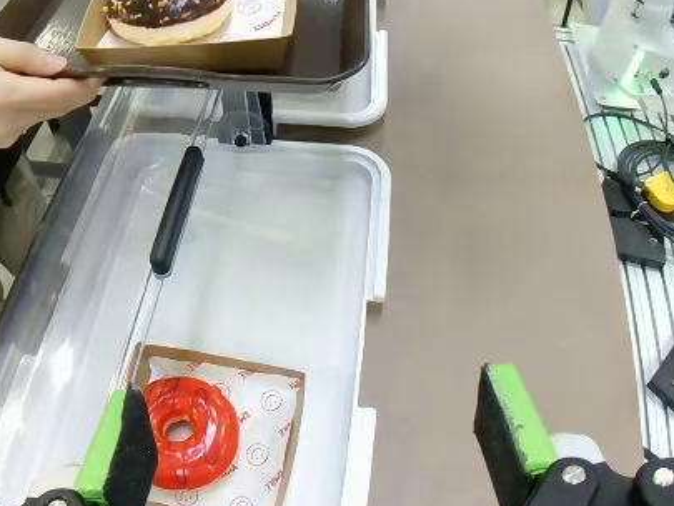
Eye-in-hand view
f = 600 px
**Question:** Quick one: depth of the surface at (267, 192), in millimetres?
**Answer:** 607mm.

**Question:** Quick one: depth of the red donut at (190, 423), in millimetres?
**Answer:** 445mm.

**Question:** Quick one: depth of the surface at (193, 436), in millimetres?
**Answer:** 434mm.

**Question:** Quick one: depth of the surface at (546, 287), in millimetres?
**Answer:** 564mm.

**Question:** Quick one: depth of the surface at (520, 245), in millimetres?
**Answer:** 589mm.

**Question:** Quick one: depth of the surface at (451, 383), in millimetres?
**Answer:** 506mm.

